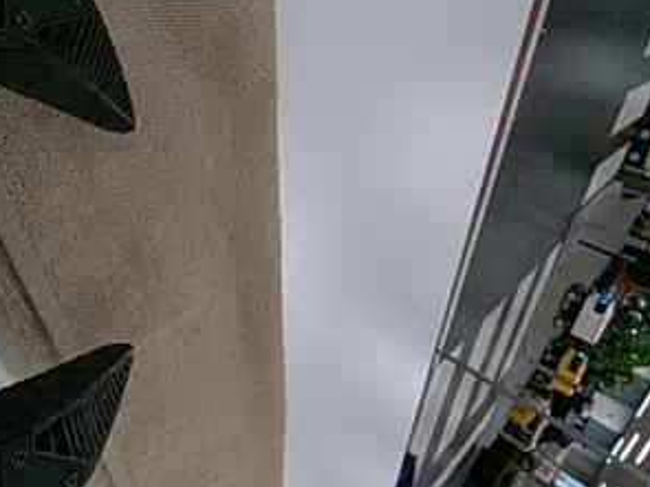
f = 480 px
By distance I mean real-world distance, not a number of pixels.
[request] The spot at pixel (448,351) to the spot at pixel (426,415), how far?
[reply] I get 2.6 feet.
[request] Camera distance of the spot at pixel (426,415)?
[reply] Roughly 15.1 feet from the viewpoint.
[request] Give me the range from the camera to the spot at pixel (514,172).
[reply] Roughly 11.6 feet.
